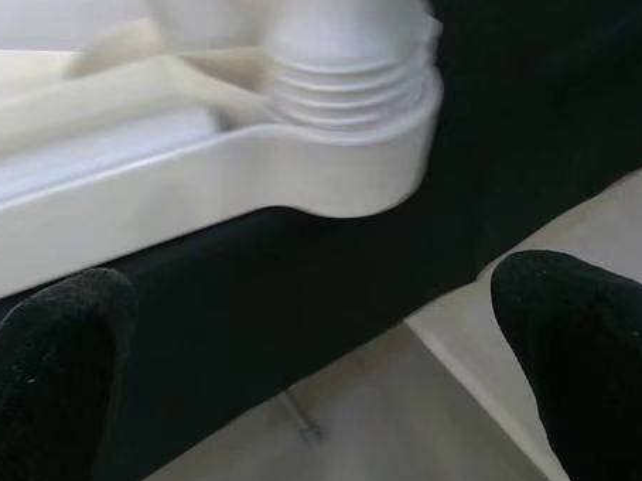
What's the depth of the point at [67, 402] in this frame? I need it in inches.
About 2.8 inches
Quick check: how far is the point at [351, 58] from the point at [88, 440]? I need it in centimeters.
About 11.9 centimeters
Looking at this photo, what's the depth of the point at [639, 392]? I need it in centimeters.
About 7.0 centimeters
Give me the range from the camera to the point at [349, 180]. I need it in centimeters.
About 17.6 centimeters
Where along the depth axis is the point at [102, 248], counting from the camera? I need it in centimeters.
About 15.9 centimeters
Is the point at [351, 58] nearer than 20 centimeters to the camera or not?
Yes
